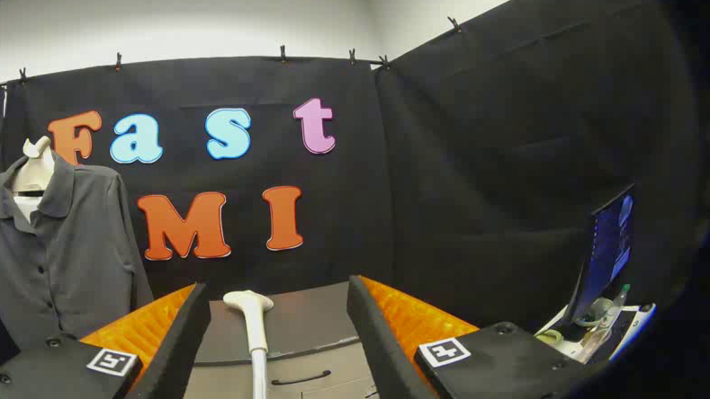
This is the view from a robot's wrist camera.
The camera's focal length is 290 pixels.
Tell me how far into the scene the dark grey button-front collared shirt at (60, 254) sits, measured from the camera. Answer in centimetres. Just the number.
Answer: 32.9
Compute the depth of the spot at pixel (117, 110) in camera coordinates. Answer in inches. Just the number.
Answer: 33.8
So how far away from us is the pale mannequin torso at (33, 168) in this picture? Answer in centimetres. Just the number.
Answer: 31.2
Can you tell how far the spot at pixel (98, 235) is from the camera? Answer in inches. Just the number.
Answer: 15.7
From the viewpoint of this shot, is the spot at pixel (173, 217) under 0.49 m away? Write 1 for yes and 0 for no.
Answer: 0
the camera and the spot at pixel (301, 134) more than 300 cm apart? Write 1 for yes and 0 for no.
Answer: 0
